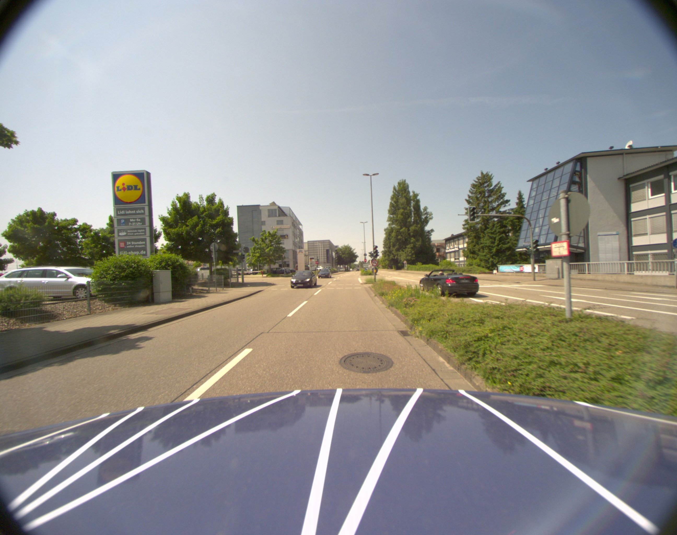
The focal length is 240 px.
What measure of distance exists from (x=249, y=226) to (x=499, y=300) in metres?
68.6

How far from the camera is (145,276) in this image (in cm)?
1031

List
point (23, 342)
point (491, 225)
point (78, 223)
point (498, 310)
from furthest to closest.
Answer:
point (491, 225) > point (78, 223) > point (498, 310) > point (23, 342)

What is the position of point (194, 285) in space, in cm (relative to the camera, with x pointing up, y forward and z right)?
(-104, 1630, -995)

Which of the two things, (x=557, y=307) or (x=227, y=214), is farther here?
(x=227, y=214)

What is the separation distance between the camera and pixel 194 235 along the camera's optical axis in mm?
19385

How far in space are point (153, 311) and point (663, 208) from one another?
40351 millimetres

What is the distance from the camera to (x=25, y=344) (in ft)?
17.5

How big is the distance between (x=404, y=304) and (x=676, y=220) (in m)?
31.9

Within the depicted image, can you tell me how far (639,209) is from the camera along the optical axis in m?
24.3

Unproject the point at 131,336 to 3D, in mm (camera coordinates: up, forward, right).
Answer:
(-1681, 6084, -5339)

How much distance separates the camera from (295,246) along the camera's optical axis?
73.9 metres

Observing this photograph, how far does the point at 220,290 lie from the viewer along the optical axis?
17.9 meters

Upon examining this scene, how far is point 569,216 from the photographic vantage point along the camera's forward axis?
3055 mm

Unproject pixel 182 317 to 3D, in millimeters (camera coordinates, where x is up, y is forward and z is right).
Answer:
(-1628, 8284, -5464)

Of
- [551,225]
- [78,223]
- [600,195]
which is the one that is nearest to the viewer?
[551,225]

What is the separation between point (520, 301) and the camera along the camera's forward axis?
10.5 metres

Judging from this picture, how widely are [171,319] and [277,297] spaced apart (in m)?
6.13

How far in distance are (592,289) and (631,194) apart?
829 inches

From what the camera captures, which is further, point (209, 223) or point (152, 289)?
point (209, 223)

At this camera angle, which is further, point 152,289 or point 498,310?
point 152,289

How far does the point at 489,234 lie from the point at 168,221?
40.9 m

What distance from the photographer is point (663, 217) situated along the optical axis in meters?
22.4
